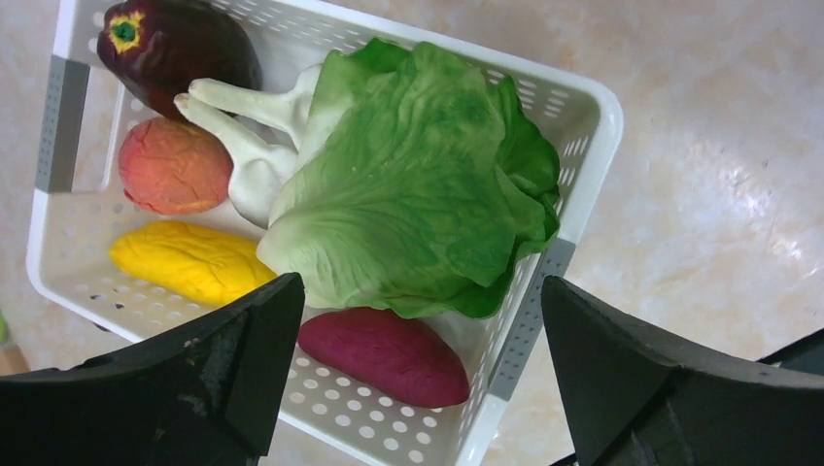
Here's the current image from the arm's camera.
- Output the position of the cabbage minus the position of the fingertips, along camera axes x right, y up, z forward, in inches.
= (-0.1, 1.1, 0.8)
